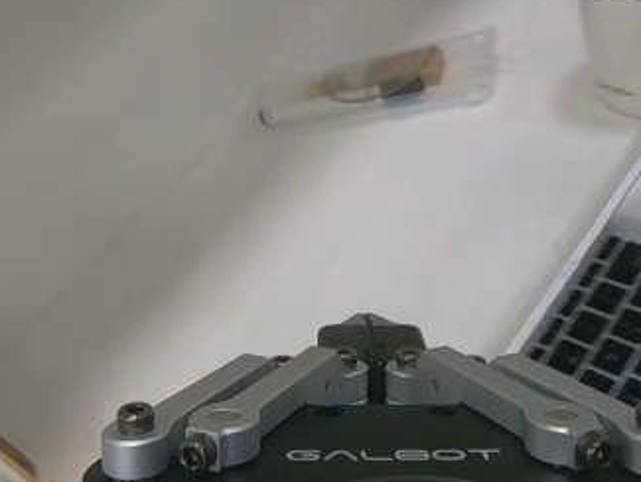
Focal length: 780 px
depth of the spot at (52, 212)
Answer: About 23.3 inches.
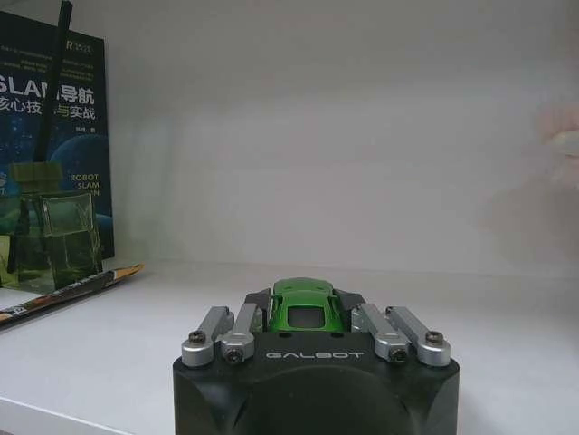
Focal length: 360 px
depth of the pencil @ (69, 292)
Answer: About 11.3 inches.
